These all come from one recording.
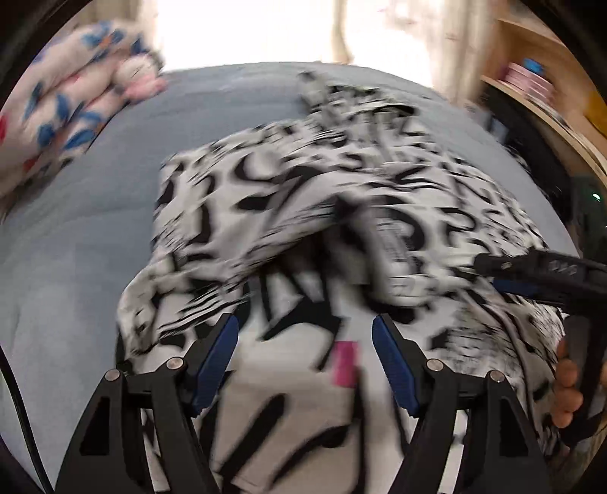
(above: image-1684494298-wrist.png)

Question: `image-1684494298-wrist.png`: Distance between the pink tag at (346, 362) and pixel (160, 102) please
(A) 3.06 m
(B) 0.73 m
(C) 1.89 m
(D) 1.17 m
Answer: B

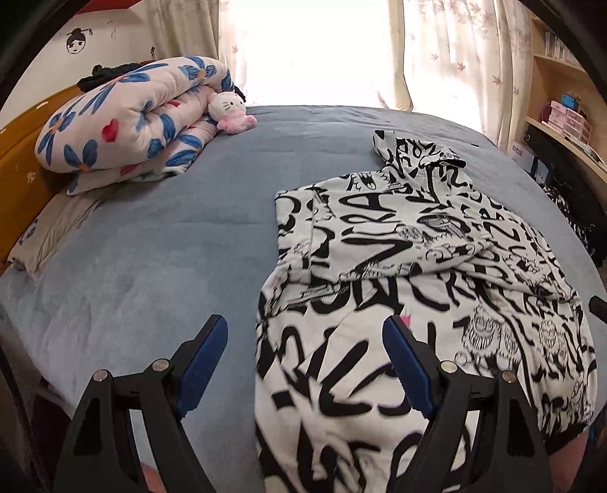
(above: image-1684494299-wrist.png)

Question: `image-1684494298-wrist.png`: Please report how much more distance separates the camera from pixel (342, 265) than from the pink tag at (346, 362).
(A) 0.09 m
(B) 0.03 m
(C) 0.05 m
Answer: C

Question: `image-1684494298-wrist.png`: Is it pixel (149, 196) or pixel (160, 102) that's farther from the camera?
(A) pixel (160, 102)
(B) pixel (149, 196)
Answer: A

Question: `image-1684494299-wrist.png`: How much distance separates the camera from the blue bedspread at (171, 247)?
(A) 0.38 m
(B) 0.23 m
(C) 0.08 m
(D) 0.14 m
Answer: A

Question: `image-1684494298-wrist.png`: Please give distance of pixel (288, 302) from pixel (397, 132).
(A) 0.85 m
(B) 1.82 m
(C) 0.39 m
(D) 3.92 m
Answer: C

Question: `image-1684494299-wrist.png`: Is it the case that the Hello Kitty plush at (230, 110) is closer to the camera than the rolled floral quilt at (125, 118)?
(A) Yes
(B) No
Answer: B

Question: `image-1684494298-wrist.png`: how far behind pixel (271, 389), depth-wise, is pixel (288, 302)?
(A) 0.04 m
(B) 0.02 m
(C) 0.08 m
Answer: A

